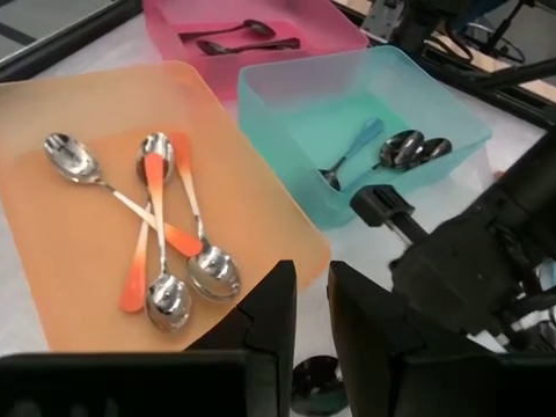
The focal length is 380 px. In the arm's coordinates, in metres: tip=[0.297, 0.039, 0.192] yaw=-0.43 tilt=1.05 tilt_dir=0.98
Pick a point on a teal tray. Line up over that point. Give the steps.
Teal tray: at (331, 125)
Spot straight below the gripper: (217, 411)
Gap right in the picture ≈ 0.109 m
Gap up in the picture ≈ 0.323 m
Picture right, in the arm's axes = (cos(yaw), sin(yaw)) = (cos(-0.43), sin(-0.43)) = (0.909, -0.417)
Picture up, in the arm's axes = (-sin(yaw), cos(yaw)) = (0.417, 0.909)
Move = gap right × picture right + gap up × picture up = 0.109 × (0.909, -0.417) + 0.323 × (0.417, 0.909) = (0.234, 0.248) m
Goal = tip + move = (0.297, 0.039) + (0.234, 0.248) = (0.531, 0.287) m
Length of the move = √(0.234² + 0.248²) = 0.341 m
Lined up to begin with (within 0.02 m)? 0.341 ≥ 0.02, so no
